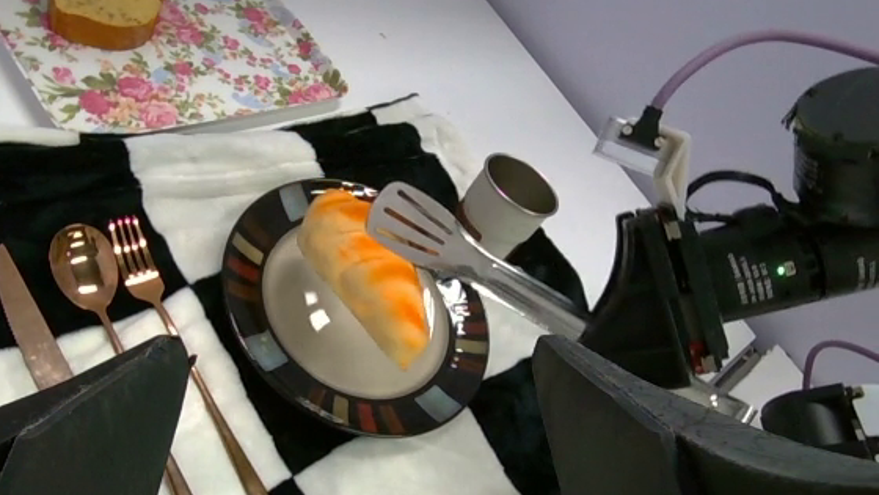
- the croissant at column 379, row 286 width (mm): 44
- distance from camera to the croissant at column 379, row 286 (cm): 38
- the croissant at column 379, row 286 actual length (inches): 5
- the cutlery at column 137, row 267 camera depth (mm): 414
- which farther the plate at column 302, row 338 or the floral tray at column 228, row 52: floral tray
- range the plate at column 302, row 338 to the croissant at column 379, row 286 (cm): 9
